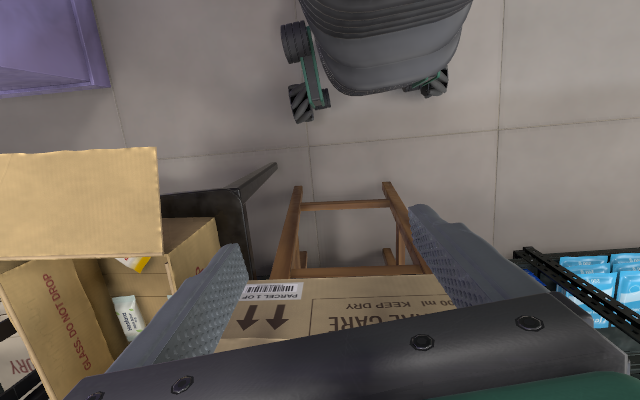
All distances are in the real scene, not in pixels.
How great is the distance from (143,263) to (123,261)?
0.04m

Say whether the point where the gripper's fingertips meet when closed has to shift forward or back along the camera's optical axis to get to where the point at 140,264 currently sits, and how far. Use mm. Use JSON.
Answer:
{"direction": "forward", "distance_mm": 524}

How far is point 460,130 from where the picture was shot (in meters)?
1.06

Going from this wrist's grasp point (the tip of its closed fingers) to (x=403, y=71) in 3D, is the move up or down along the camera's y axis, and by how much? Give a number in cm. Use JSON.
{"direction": "up", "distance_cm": 24.5}

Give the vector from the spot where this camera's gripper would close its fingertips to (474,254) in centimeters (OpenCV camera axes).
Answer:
(5.0, -0.6, -7.4)

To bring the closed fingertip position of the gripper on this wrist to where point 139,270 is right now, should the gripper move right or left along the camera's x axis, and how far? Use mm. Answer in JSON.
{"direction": "left", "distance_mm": 410}

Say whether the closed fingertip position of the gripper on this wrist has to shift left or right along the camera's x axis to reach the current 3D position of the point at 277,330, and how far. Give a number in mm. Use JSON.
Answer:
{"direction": "left", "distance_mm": 51}

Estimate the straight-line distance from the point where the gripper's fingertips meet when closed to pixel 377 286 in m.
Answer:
0.28

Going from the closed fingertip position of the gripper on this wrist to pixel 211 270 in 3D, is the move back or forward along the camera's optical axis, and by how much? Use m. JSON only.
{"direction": "back", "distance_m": 0.033}

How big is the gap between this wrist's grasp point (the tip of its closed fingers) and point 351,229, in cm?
98.7

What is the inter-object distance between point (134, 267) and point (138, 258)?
28 mm

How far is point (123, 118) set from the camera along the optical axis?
1089 millimetres

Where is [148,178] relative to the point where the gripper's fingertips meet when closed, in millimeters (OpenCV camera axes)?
(-265, -58, 300)

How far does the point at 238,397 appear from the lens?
6.0cm

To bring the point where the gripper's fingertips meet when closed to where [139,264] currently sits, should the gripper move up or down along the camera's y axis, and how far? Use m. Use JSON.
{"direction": "down", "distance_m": 0.119}

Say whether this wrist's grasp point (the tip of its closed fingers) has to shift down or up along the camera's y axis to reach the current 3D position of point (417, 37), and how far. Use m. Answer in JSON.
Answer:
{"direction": "up", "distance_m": 0.285}

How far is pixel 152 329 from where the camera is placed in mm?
112

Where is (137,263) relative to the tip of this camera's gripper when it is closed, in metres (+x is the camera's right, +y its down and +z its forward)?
(-0.409, 0.116, 0.521)

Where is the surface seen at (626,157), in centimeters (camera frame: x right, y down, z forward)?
(103.2, -14.3, 106.8)

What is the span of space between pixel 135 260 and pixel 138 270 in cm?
2.9
